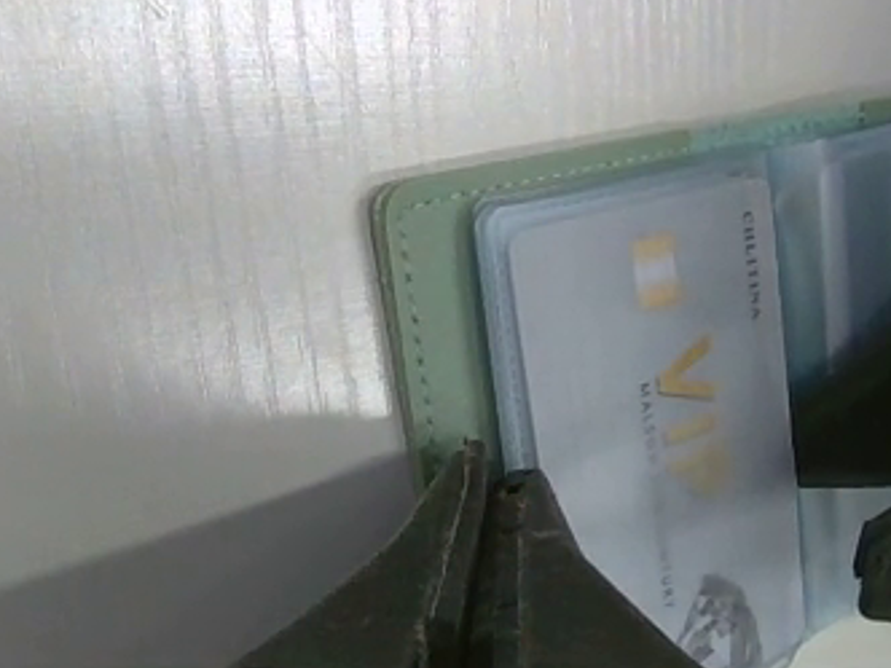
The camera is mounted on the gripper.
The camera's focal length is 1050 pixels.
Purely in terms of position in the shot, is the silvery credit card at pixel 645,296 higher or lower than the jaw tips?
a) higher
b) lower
a) higher
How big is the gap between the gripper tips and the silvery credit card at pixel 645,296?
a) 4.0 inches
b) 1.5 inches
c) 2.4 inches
b) 1.5 inches
